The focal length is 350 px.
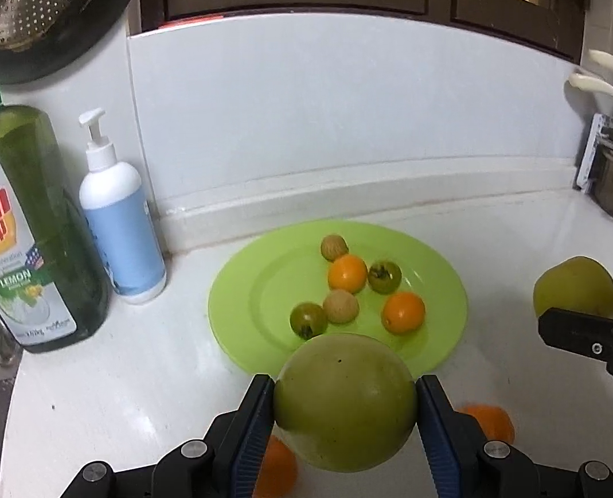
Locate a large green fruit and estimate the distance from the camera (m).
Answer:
[345,402], 0.091 m

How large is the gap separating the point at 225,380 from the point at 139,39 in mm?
320

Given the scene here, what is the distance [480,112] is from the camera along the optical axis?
0.428 meters

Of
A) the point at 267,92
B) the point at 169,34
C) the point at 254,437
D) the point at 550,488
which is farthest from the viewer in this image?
the point at 267,92

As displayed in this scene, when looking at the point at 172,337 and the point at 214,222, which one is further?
the point at 214,222

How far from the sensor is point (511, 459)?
2.28 inches

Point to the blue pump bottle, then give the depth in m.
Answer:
(121, 236), 0.277 m

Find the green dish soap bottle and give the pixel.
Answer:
(22, 230)

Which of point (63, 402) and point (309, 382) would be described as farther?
point (63, 402)

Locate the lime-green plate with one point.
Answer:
[239, 298]

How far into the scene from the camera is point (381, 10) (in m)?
0.381

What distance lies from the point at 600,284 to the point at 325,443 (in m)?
0.148

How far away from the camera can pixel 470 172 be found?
461 mm

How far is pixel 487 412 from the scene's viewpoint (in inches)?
6.61

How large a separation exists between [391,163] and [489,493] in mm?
420

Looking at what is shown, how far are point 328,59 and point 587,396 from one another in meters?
0.405

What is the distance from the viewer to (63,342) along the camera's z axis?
0.269 meters

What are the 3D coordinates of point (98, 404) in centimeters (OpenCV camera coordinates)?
(-16.8, 11.4, 22.3)

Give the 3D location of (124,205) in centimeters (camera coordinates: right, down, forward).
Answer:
(-15.3, -4.0, 26.7)

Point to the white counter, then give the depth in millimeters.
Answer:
(510, 270), 336 millimeters

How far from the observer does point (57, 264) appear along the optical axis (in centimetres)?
24.1

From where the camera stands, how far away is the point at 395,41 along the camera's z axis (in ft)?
1.142
